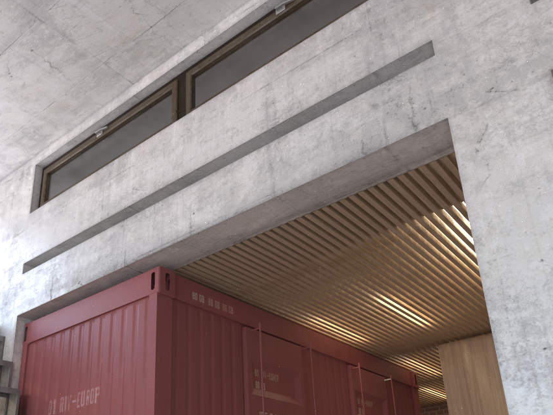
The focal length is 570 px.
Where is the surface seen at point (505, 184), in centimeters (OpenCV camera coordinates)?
(112, -11, 287)

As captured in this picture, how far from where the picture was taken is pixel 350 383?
6304 mm

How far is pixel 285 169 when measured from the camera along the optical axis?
152 inches

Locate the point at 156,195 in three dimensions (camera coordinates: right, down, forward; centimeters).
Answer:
(-98, -10, 475)

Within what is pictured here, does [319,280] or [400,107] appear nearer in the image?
[400,107]

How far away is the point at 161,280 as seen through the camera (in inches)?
174

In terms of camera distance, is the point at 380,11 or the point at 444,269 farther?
the point at 444,269

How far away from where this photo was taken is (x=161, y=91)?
17.5 ft

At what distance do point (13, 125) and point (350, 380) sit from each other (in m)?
4.49

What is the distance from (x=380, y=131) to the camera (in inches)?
137

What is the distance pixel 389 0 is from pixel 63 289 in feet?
11.5

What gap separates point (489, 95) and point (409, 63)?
685 mm

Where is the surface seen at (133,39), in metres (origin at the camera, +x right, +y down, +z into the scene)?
(-1.22, -1.40, 5.11)

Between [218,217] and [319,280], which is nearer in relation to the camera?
[218,217]

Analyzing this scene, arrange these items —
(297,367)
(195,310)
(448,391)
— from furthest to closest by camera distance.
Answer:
(448,391) → (297,367) → (195,310)

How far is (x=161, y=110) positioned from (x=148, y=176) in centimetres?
74

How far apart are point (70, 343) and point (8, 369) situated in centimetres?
80

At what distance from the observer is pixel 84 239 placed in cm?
530

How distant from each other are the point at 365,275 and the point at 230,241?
1367 mm

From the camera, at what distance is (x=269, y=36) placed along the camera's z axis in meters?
4.69

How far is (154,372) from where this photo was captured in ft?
13.2

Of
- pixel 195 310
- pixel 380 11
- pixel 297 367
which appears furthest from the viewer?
pixel 297 367

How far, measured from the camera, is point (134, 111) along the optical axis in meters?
5.51
